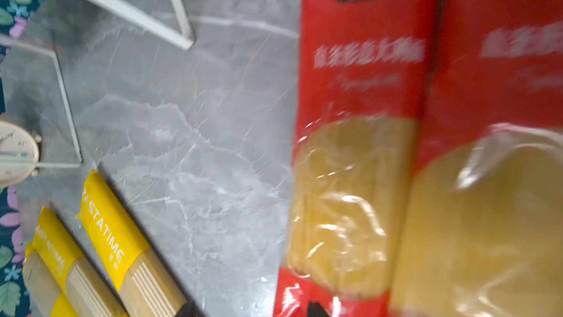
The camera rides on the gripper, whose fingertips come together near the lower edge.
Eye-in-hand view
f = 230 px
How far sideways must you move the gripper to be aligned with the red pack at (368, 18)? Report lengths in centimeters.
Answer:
right 7.5
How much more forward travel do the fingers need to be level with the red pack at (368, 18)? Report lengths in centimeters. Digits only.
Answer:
10.8
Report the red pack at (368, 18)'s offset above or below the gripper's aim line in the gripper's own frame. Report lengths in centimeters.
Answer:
up 10.5
